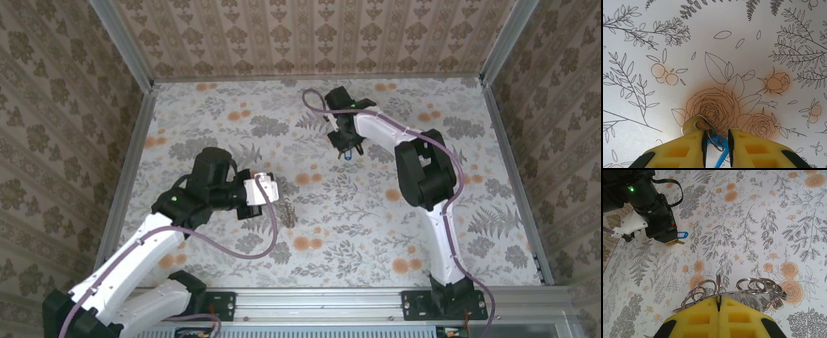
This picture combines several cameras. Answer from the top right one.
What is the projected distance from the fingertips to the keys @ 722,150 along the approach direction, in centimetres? I'd say 0.5 cm.
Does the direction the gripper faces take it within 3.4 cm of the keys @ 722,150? yes
